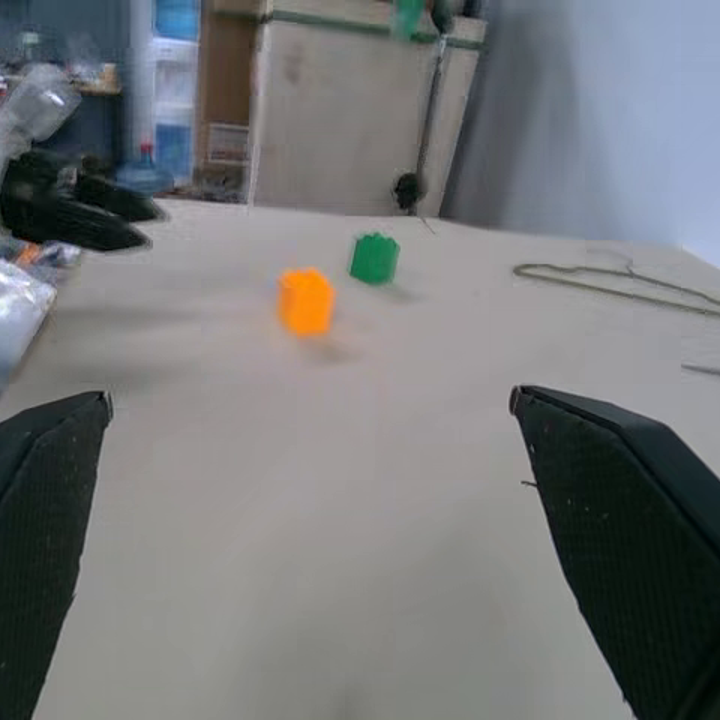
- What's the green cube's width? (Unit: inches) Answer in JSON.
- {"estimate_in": 1.7}
